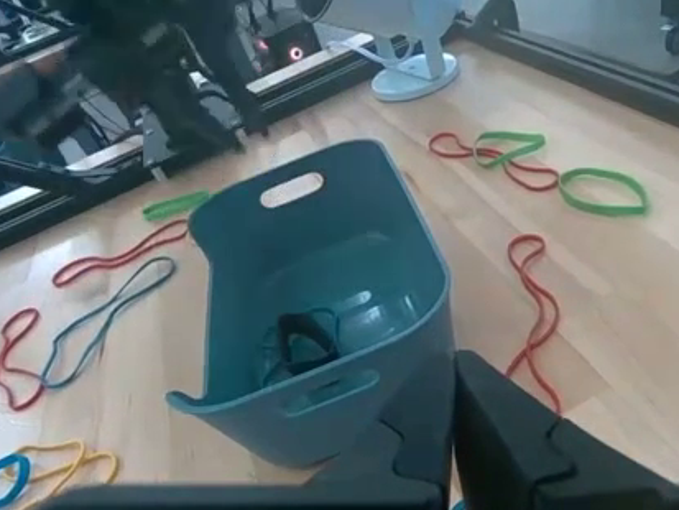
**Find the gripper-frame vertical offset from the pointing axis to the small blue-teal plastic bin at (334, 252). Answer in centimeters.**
Down: 5.9 centimeters.

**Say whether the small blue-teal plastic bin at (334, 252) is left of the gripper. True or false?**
True.

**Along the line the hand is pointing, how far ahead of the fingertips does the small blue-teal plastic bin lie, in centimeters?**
Approximately 30.0 centimeters.

